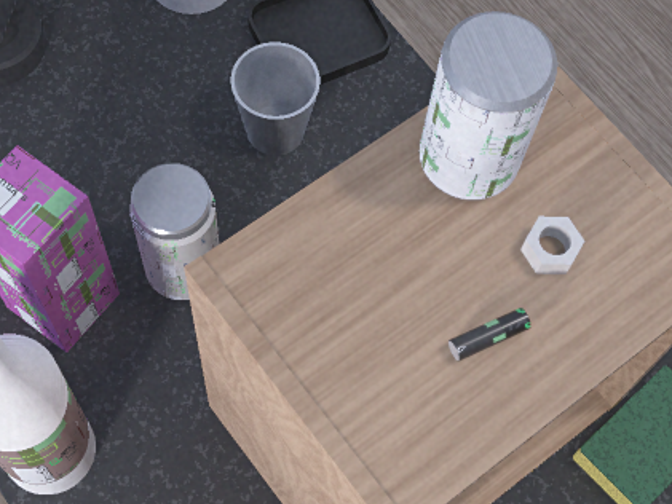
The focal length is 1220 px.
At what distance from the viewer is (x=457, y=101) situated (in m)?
0.681

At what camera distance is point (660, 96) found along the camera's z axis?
2.254m

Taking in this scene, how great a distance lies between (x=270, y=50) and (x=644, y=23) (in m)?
1.414

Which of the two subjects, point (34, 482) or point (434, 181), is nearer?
point (434, 181)

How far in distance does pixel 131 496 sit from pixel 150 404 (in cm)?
8.0

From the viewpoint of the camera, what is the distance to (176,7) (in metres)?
1.188

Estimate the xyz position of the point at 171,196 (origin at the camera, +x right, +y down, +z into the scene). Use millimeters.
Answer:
(-129, -43, 958)

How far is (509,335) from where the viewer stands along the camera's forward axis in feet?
2.412

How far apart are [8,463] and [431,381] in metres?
0.357

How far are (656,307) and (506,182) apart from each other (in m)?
0.122

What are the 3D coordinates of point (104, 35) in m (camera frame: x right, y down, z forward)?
(-0.224, -0.210, 1.182)

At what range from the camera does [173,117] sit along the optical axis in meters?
1.151

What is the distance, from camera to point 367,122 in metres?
1.158

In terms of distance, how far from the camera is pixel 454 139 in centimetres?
71.6

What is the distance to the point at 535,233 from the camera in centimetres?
75.5
